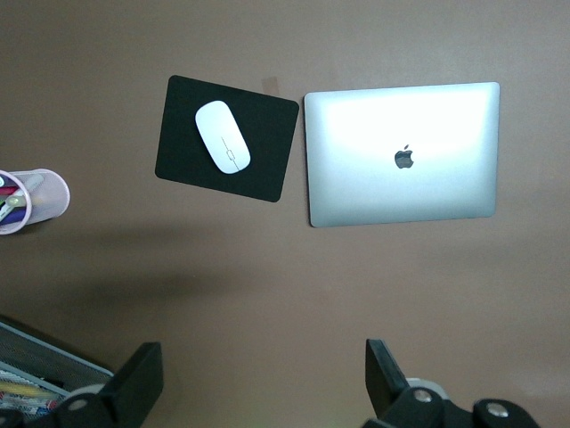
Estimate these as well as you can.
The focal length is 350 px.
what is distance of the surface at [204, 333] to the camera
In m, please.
0.603 meters

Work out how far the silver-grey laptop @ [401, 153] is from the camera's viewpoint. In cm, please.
54.4 centimeters

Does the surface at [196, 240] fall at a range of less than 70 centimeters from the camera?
Yes

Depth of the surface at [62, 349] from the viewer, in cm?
60.8 centimeters

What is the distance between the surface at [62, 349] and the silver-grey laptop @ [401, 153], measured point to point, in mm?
672 millimeters

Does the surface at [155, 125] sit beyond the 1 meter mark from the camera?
No

